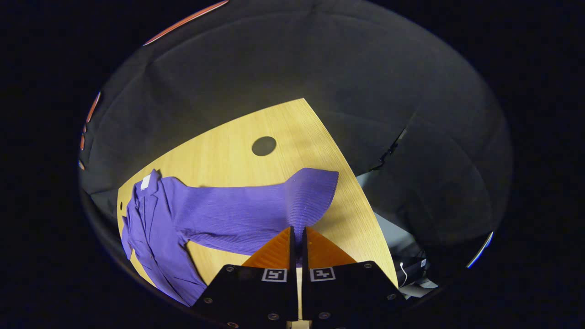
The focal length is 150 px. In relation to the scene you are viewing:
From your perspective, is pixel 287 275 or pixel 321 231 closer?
pixel 287 275

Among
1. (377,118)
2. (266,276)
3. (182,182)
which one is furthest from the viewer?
(377,118)

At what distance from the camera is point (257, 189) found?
24.8 cm

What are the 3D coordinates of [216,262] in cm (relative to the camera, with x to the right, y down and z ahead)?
(-13.4, 18.6, 18.0)

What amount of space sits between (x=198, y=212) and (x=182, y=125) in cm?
25.2

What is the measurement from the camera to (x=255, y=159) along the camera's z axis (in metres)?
0.284

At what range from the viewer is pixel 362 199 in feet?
0.700

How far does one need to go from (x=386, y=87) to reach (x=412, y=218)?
661 millimetres

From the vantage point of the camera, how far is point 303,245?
10.7cm

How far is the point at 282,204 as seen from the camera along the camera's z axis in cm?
22.7

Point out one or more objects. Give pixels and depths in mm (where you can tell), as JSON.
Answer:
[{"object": "cuff", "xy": [313, 192]}, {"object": "table", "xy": [219, 155], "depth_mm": 304}]

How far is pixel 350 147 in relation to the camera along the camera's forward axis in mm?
586

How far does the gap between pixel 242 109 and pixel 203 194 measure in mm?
252

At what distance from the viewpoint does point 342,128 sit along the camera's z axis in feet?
1.528

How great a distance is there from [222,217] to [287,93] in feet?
1.130

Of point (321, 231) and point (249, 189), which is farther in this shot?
point (249, 189)

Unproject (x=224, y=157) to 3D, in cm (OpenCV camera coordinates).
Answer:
(-15.3, -2.7, 29.8)

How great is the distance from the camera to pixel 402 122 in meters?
0.407
